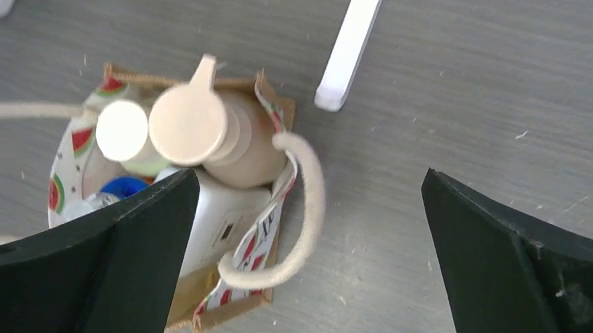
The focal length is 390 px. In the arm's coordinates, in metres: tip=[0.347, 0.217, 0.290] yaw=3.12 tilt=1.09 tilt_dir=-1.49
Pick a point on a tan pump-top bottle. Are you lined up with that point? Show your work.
Tan pump-top bottle: pixel (221, 130)
Spot straight below the gripper: (359, 202)
Offset right in the image ≈ -0.064 m
Offset up in the image ≈ 0.034 m
Image right, in the arm's axes = (cos(yaw), sin(yaw)) = (cos(3.12), sin(3.12)) = (-1.000, 0.022)
Image up, in the arm's axes = (-sin(yaw), cos(yaw)) = (-0.022, -1.000)
Move = offset right * image right + offset up * image up = -0.064 * (-1.000, 0.022) + 0.034 * (-0.022, -1.000) = (0.063, -0.035) m
New position = tip + move = (0.347, 0.217) + (0.063, -0.035) = (0.410, 0.182) m
Distance to move = sqrt(0.063^2 + (-0.035)^2) = 0.072 m
Lined up (within 0.02 m)? 0.072 >= 0.02, so no
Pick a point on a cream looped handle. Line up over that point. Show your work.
Cream looped handle: pixel (265, 278)
Spot straight below the gripper: (359, 202)
Offset right in the image ≈ -0.035 m
Offset up in the image ≈ -0.047 m
Image right, in the arm's axes = (cos(yaw), sin(yaw)) = (cos(3.12), sin(3.12)) = (-1.000, 0.022)
Image up, in the arm's axes = (-sin(yaw), cos(yaw)) = (-0.022, -1.000)
Move = offset right * image right + offset up * image up = -0.035 * (-1.000, 0.022) + (-0.047) * (-0.022, -1.000) = (0.036, 0.046) m
New position = tip + move = (0.347, 0.217) + (0.036, 0.046) = (0.383, 0.263) m
Distance to move = sqrt(0.036^2 + 0.046^2) = 0.058 m
Lined up to begin with (within 0.02 m)? 0.058 >= 0.02, so no
